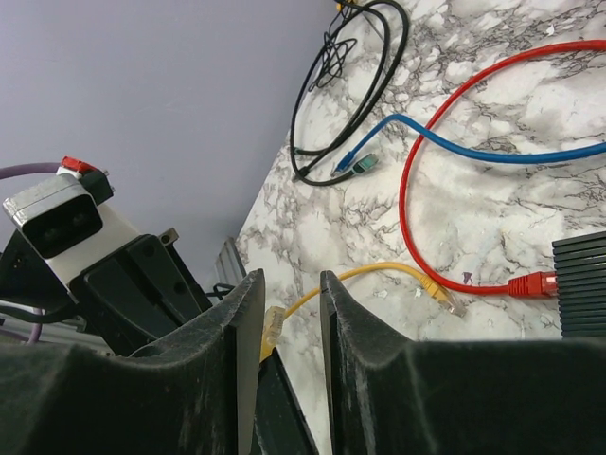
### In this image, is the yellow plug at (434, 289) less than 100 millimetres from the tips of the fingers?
no

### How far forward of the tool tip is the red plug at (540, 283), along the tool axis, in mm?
28 millimetres

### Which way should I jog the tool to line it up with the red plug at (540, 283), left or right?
right

